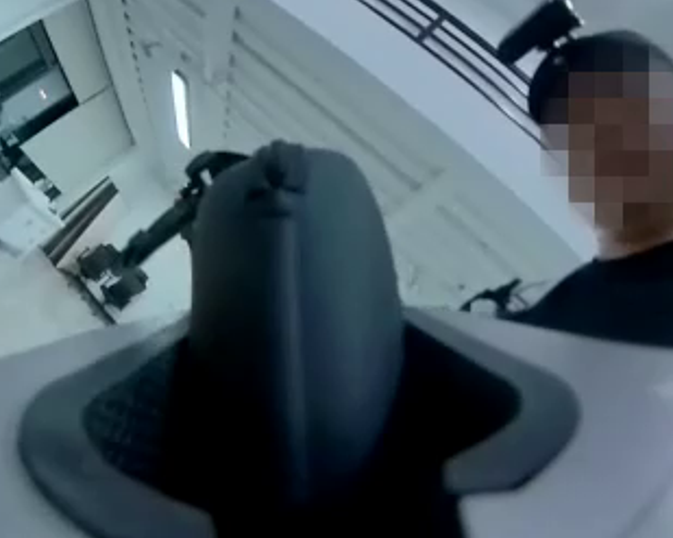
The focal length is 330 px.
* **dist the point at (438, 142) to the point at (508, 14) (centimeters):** 248
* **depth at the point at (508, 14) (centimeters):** 252
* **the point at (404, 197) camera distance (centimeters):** 227
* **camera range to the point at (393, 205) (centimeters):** 241
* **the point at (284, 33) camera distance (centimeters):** 140
